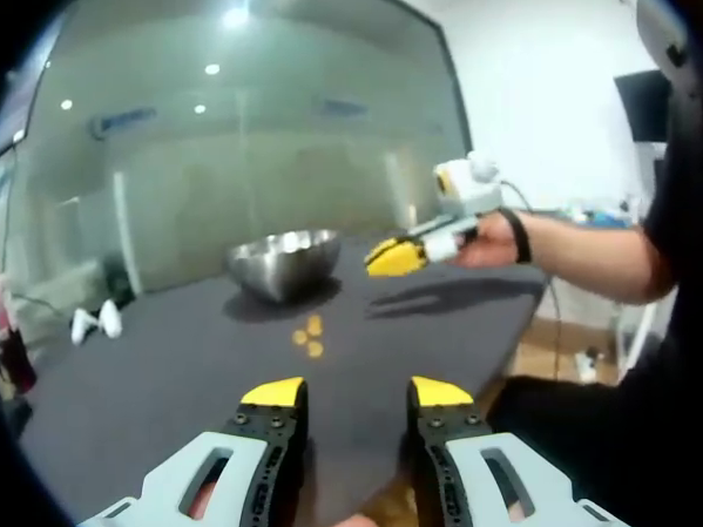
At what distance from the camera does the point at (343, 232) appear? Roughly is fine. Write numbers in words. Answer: ninety-four centimetres
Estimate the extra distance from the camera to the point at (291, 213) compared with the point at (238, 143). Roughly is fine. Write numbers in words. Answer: fifteen centimetres
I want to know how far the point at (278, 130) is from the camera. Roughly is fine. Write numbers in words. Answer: seventy-three centimetres
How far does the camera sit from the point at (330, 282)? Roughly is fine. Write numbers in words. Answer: forty-five centimetres
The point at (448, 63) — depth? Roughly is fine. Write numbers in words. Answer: one hundred twenty-four centimetres
